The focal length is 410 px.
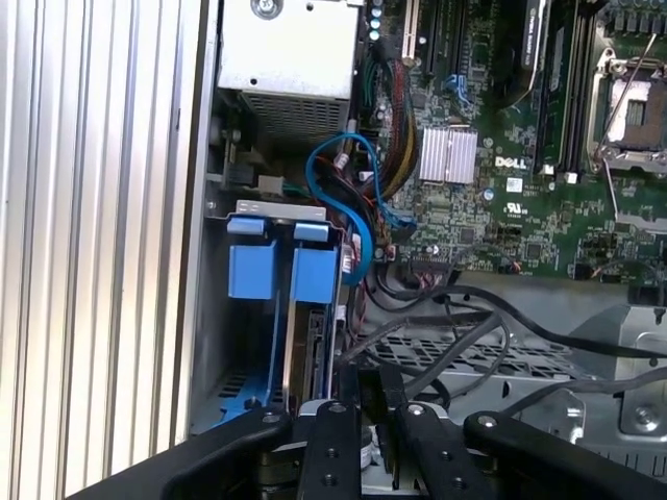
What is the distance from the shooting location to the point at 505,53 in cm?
29.3

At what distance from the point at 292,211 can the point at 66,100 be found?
0.279 m

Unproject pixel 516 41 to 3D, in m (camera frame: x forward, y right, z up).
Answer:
(0.276, 0.123, 0.145)

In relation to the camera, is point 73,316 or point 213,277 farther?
point 73,316

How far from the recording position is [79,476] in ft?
1.200

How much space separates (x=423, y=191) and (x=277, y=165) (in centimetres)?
11.9

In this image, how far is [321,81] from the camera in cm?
19.0

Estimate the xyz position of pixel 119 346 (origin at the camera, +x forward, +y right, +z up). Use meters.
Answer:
(0.361, -0.190, -0.081)

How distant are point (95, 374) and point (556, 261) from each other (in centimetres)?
41.1

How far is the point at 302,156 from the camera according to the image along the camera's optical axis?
0.335 metres

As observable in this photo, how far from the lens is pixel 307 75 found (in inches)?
7.45

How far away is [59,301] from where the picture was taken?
358mm

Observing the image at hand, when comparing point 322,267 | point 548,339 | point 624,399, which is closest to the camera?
point 322,267

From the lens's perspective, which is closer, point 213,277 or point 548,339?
point 213,277

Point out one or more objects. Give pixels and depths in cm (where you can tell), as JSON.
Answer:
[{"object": "disk", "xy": [315, 355], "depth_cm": 21.1}, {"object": "blue wire", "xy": [353, 215]}]

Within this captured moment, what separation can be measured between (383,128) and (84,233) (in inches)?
10.65

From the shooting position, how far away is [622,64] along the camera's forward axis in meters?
0.330

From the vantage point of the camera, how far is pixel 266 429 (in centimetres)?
10.3
